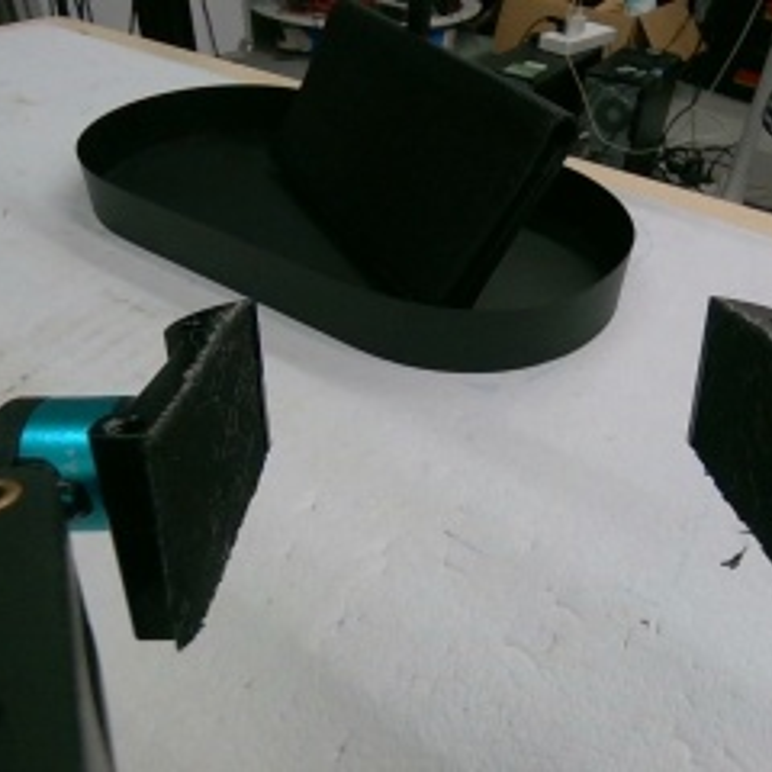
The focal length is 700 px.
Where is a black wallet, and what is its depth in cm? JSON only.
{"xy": [422, 149], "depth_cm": 30.2}
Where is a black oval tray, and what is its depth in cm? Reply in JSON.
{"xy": [191, 194], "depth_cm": 37.8}
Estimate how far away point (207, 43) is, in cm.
150.2
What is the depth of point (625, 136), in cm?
163.3
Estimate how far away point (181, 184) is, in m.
0.385
